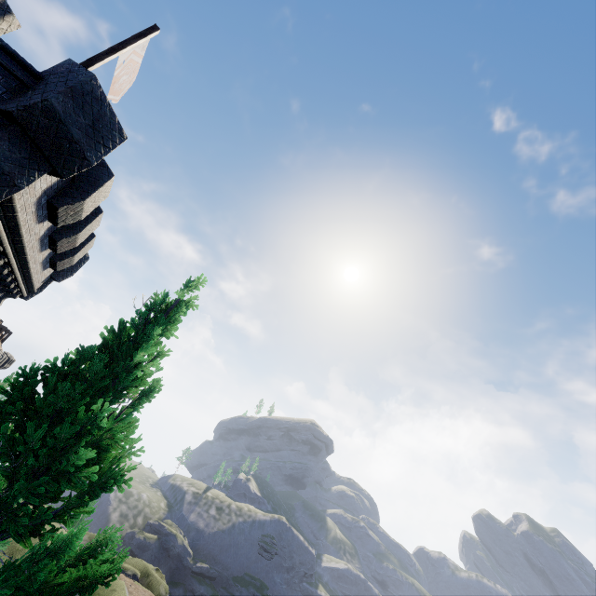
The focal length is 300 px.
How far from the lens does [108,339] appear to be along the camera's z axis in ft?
14.8

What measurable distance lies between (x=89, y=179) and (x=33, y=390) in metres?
6.75

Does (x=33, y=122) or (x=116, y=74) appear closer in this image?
(x=33, y=122)

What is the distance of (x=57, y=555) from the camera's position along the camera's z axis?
9.73 ft

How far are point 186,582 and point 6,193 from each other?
4356 inches

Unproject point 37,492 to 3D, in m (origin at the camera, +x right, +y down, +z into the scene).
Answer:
(-2.97, 2.22, 3.40)

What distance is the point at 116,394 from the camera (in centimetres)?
421

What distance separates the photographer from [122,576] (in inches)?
1960

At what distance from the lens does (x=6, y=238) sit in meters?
7.36

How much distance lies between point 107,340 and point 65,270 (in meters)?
12.5

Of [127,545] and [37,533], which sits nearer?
[37,533]

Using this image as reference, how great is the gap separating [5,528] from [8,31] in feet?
30.2

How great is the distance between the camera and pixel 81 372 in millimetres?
3809

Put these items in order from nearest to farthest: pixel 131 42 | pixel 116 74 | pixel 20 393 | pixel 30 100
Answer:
pixel 20 393, pixel 30 100, pixel 131 42, pixel 116 74

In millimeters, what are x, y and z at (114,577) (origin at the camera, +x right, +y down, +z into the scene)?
(-2077, 3160, 3365)

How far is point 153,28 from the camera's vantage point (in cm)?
895

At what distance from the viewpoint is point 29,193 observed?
650 cm

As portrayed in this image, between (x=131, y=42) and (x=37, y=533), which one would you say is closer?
(x=37, y=533)

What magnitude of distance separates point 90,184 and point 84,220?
8.40 ft

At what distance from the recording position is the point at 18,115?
17.5ft

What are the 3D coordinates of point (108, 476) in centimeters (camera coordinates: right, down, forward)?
(-248, 233, 390)

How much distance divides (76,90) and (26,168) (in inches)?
71.3

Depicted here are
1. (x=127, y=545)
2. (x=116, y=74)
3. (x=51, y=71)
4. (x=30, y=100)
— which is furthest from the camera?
(x=127, y=545)
